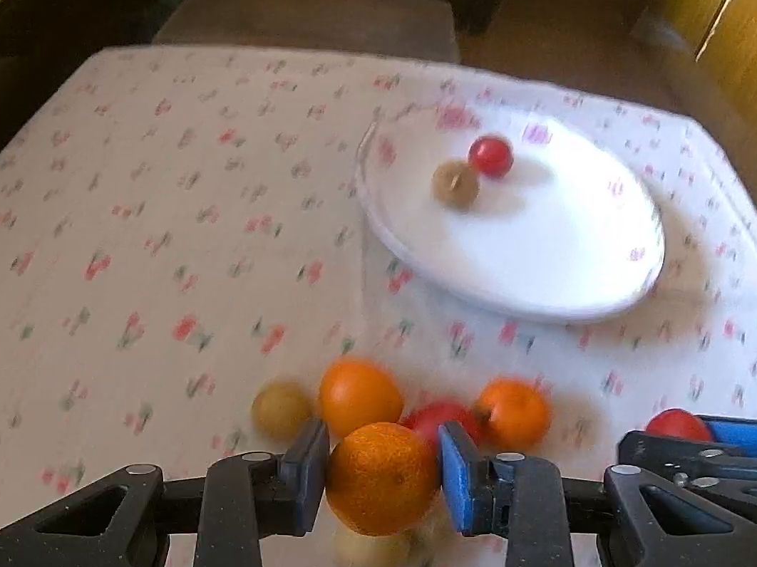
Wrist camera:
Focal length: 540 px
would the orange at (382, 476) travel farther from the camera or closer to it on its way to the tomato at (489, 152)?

Farther.

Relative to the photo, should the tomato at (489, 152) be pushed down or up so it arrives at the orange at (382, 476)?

Down.

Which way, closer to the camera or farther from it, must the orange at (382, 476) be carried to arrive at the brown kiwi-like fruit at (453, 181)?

Farther.

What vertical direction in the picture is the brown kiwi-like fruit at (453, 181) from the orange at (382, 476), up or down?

Up.

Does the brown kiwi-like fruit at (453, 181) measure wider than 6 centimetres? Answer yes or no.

No.

